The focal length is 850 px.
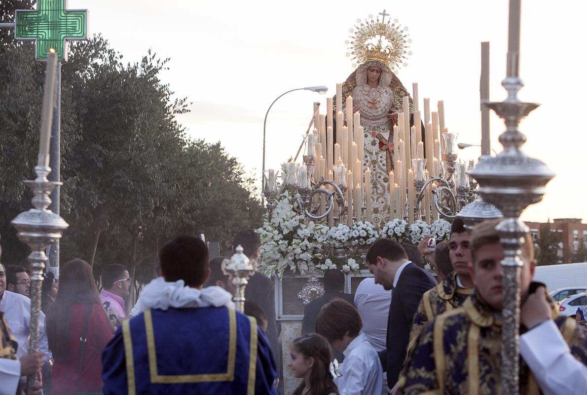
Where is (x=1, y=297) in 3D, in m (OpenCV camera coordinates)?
(-2.07, 0.71, 6.04)

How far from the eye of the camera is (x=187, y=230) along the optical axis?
1199 inches

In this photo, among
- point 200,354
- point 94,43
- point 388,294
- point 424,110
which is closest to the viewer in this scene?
point 200,354

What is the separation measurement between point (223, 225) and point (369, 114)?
18.5 m

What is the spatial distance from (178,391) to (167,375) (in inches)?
3.3

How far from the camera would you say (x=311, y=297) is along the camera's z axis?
9898 millimetres

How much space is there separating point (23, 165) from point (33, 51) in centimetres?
259

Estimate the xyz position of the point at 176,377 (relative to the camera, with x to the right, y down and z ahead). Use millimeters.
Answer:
(-496, 761, 3598)

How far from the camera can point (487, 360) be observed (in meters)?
2.78

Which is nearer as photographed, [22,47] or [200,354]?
[200,354]

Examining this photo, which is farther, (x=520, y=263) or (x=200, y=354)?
(x=200, y=354)

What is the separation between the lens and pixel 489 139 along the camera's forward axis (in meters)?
3.65

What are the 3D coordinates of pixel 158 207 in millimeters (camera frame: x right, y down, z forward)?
(-4162, 312, 26219)

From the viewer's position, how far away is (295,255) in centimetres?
982

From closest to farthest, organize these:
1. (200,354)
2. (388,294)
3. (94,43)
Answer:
(200,354)
(388,294)
(94,43)

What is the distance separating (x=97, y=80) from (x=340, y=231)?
535 inches

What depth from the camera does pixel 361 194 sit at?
38.4 ft

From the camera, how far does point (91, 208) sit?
2306cm

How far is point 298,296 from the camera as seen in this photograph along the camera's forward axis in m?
9.96

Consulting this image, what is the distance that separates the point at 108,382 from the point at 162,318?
352mm

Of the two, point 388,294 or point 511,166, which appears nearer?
point 511,166

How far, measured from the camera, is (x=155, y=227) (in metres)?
28.9

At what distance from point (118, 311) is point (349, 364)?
3.10 m
